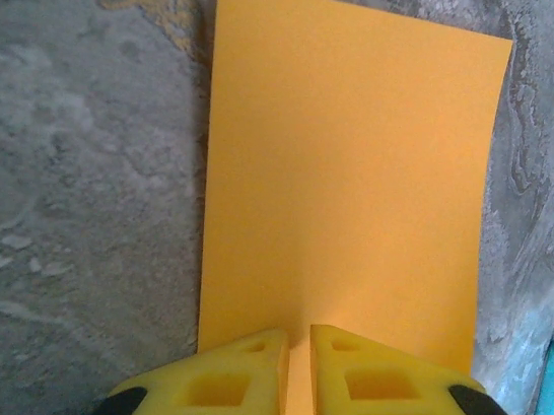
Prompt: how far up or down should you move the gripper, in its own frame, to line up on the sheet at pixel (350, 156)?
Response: 4.3 cm up

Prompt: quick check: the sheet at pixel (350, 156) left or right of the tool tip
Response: Right

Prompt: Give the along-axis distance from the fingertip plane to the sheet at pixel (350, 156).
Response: 1.1 cm

